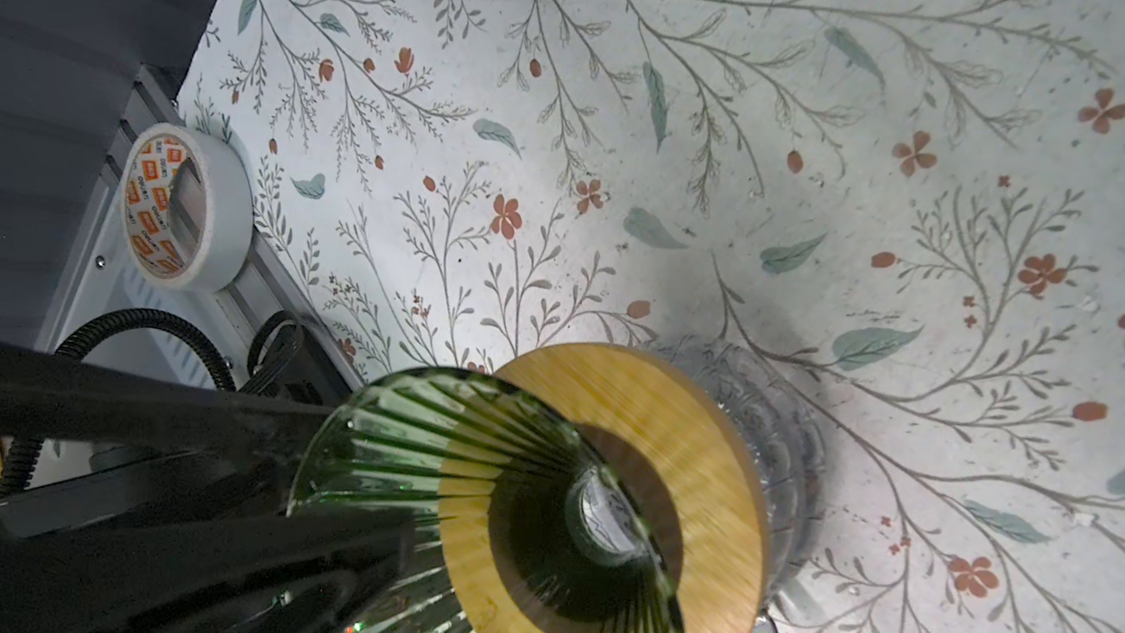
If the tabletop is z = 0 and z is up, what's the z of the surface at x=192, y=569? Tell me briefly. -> Its height is 19.7 centimeters.
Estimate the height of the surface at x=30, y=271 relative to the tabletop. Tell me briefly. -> It's 1.6 centimeters up.
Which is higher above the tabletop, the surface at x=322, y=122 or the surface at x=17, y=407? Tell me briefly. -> The surface at x=17, y=407 is higher.
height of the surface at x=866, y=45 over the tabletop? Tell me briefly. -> It's 0.0 centimeters up.
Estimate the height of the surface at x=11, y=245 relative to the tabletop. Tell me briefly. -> Its height is 3.1 centimeters.
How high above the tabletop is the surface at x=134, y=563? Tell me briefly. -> It's 20.2 centimeters up.
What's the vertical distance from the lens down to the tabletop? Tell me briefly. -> It's 24.4 centimeters up.
